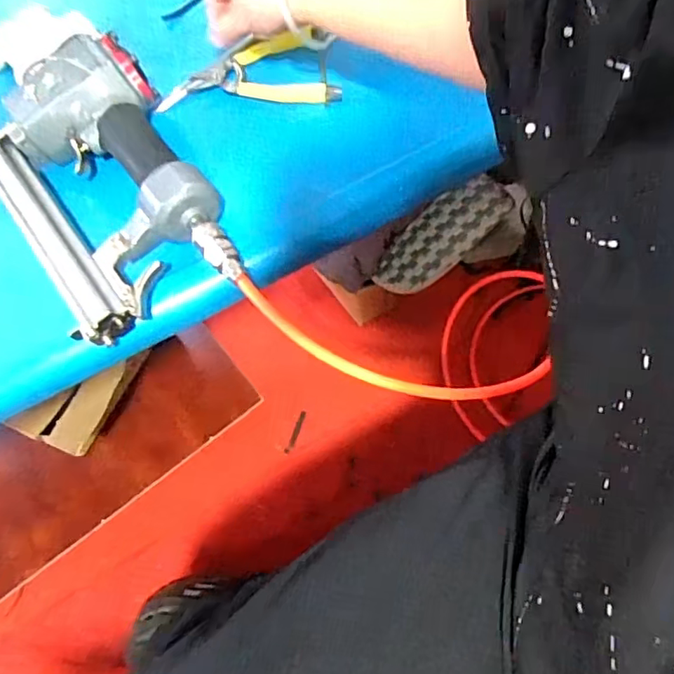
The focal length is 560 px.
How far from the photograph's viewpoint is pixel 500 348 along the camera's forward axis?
1.007m

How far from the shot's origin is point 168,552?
33.06 inches

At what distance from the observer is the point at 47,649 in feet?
2.624

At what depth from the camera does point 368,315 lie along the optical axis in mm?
983

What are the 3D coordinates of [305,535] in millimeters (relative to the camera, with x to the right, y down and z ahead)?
(-45, 293, 818)

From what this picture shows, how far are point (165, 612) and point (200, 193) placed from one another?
1.933ft

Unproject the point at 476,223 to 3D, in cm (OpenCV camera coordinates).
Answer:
(21.5, -17.3, 84.2)

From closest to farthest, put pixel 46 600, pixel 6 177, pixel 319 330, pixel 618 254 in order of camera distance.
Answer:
pixel 618 254, pixel 6 177, pixel 46 600, pixel 319 330

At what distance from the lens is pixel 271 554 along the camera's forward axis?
2.646 ft

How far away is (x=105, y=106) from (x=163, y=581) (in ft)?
2.122

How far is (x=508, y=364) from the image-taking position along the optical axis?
1017 mm

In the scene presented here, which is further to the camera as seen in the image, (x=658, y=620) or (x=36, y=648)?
(x=36, y=648)

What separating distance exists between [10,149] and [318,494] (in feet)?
1.954

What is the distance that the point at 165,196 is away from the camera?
41.4 centimetres

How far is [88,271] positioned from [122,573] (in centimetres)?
59.4

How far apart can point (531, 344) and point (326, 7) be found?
0.736 metres

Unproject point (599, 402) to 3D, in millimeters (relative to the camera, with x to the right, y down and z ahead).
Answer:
(116, 29, 237)

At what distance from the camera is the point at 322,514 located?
32.95 inches

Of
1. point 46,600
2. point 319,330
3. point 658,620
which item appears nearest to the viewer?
point 658,620

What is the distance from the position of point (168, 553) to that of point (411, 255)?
57.6cm

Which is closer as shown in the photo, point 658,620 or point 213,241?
point 658,620

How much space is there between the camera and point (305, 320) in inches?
40.36

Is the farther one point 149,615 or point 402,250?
point 402,250
